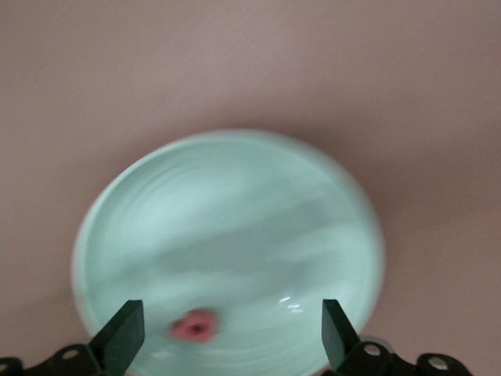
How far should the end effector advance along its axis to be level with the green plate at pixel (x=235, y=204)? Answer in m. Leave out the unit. 0.045
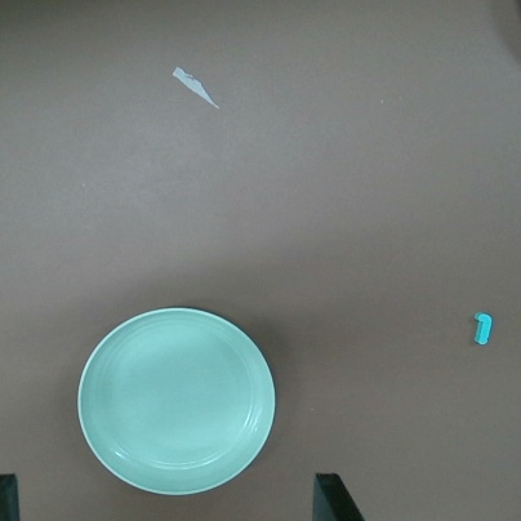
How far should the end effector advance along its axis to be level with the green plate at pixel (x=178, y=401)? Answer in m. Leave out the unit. 0.355
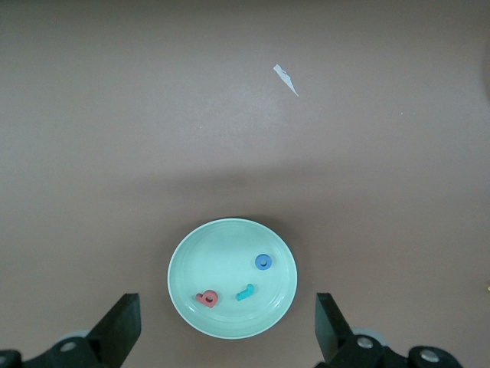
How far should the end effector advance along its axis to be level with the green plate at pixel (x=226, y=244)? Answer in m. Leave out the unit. 0.299
